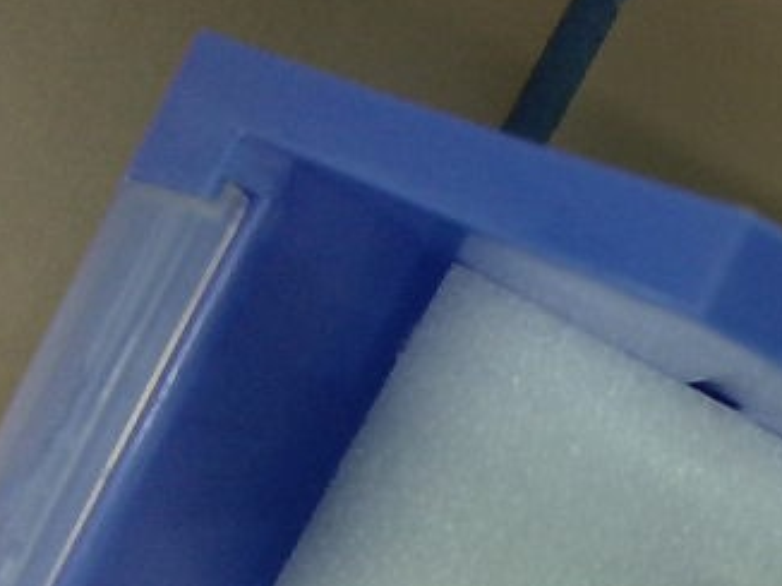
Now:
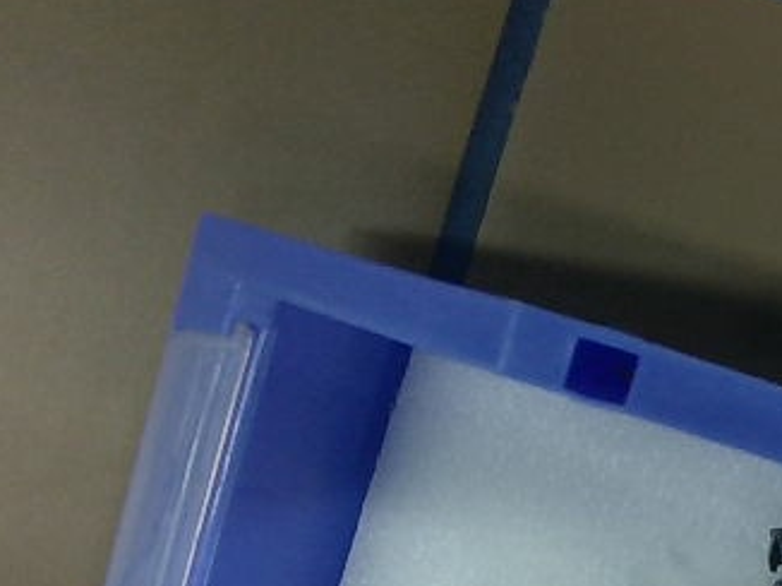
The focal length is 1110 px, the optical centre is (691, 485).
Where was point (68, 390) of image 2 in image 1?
out of view
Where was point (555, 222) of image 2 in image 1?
[645, 155]
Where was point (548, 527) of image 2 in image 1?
[577, 539]
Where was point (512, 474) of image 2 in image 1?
[544, 462]
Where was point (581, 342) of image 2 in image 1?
out of view
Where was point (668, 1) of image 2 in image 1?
out of view
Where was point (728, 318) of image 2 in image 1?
out of view
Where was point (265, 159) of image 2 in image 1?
out of view
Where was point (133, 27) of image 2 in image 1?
out of view
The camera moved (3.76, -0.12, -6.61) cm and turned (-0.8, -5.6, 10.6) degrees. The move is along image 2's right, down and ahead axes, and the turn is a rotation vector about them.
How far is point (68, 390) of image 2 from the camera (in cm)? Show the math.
In image 1: out of view, so can't triangulate
Depth ≈ 30.7 cm
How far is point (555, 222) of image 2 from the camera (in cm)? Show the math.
In image 1: (645, 155)
Lens distortion: small
With the camera's turn undone = (645, 155) rotated by (0.8, 5.6, -10.6) degrees = (691, 143)
Disparity in x = 691 - 555 = 136 px
Pixels from centre = 691 - 691 = 0 px
Depth = (focal length × move right - pixels from centre × move ahead) / disparity = (1110 × 3.76 - 0 × (-6.61)) / 136 = (4173.6 - 0) / 136 = 4173.6 / 136 = 30.7 cm
